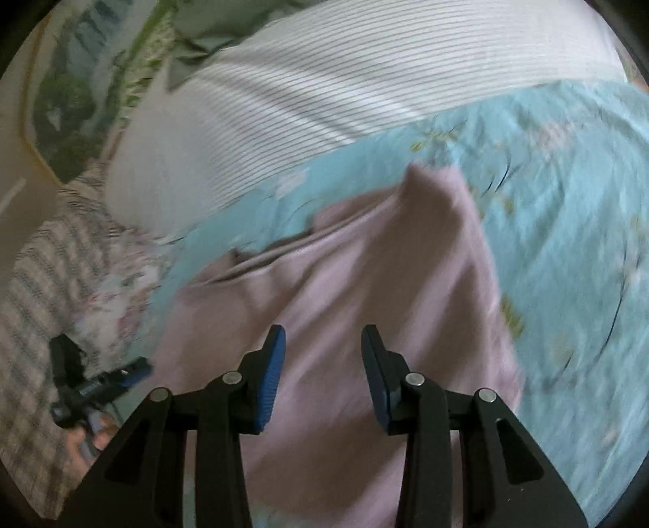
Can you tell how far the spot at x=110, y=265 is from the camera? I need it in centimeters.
~59.9 centimeters
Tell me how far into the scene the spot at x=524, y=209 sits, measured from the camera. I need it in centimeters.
~16.4 centimeters
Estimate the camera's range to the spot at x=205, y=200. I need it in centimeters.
~50.9 centimeters
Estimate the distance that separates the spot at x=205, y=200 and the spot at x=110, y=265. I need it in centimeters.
~46.9 centimeters
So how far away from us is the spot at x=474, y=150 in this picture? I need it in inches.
~9.1 inches
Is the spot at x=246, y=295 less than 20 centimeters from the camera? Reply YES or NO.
NO
